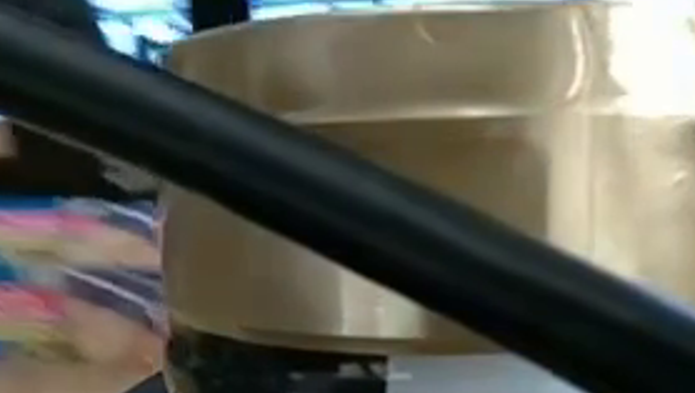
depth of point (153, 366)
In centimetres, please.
I'd estimate 38.2 cm.
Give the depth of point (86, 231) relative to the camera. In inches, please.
14.9 in, roughly.
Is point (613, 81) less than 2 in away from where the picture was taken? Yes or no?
no
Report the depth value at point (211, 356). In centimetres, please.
Close to 7.0 cm.
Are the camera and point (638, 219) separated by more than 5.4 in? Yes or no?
no
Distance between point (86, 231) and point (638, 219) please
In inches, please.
Somewhere around 13.5 in.
